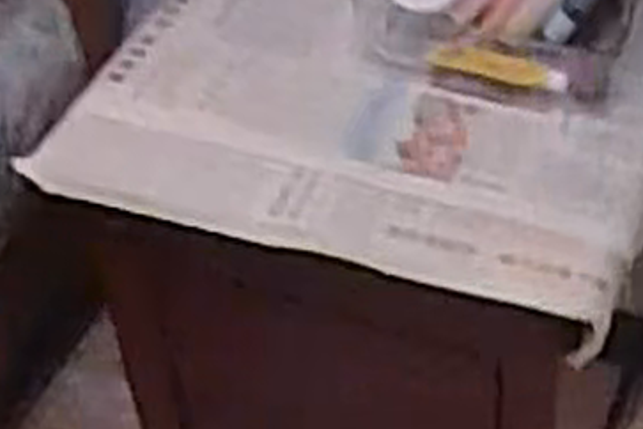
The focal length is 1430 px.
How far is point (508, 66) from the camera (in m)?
1.143
